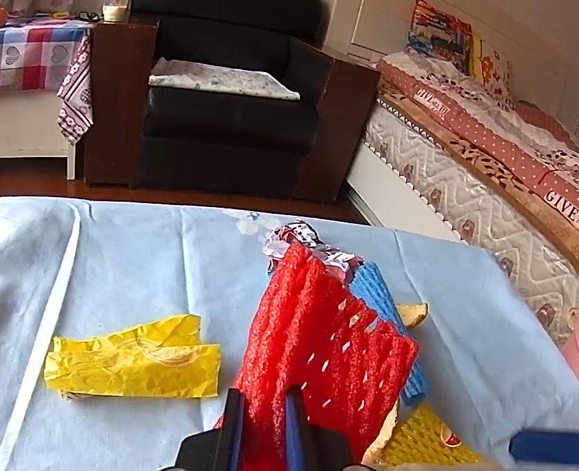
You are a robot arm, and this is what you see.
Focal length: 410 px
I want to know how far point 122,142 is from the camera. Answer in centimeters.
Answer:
I'd say 117.9 cm.
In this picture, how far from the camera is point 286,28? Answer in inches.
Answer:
The depth is 63.4 in.
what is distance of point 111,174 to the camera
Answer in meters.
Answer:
Around 1.230 m.
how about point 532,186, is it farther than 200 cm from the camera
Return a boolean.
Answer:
False
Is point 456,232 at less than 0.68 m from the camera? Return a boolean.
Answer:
False
